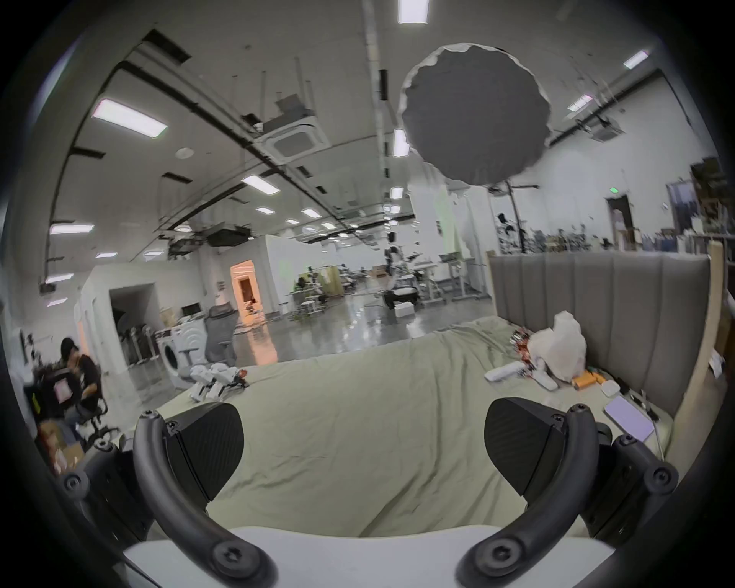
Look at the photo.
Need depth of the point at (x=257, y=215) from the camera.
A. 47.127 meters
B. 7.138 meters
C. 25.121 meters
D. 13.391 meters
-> B
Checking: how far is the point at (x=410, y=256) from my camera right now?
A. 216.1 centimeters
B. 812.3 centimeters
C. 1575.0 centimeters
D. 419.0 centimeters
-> D
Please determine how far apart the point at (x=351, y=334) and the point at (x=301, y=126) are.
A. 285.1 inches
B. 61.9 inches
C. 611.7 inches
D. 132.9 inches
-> D
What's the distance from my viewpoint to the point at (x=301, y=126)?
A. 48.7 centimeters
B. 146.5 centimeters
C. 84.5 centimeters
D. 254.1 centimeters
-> D
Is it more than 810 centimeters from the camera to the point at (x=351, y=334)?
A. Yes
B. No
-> B
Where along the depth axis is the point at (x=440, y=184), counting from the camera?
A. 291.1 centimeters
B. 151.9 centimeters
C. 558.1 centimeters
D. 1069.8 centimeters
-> C
